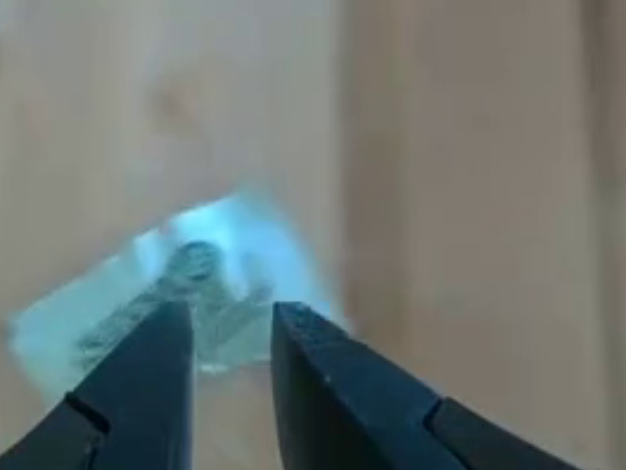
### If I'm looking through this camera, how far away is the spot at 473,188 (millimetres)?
Estimated at 147 millimetres.

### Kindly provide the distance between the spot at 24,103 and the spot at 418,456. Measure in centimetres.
Around 12.3 centimetres.

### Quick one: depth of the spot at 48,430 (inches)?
Roughly 2.6 inches from the viewpoint.

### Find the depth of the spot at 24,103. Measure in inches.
It's 6.2 inches away.

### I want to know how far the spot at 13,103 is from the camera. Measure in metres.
Estimated at 0.158 metres.

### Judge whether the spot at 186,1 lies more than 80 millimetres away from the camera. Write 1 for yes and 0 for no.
1

